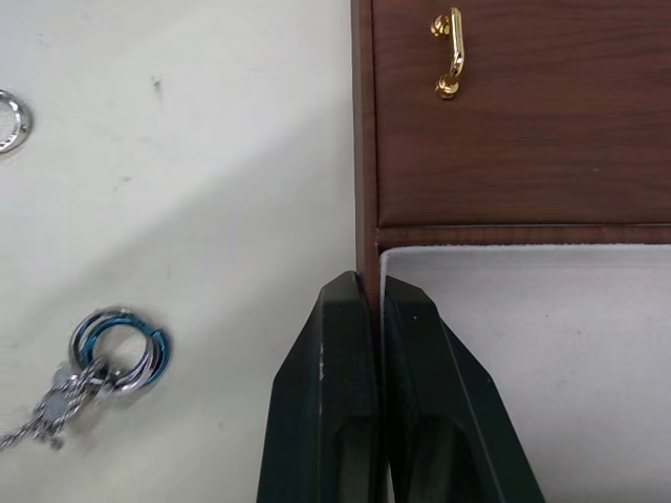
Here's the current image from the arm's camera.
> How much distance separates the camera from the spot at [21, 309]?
Depth: 11.4 cm.
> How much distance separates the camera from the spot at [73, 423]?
Depth: 10.8 cm.
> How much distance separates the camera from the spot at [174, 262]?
Depth: 11.8 cm.
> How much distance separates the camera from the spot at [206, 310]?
Depth: 11.5 cm.
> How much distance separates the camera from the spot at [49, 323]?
Depth: 11.3 cm.
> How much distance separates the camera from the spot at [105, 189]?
Depth: 12.3 cm.
